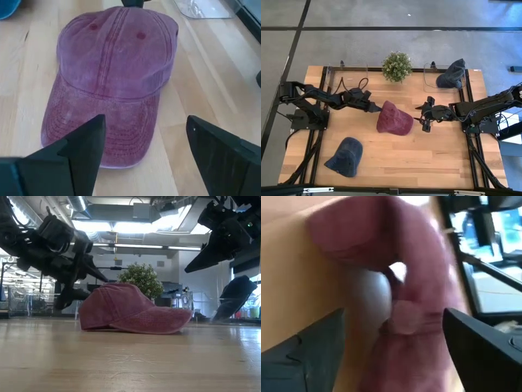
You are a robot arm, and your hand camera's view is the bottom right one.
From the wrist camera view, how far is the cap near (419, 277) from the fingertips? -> 4.5 centimeters
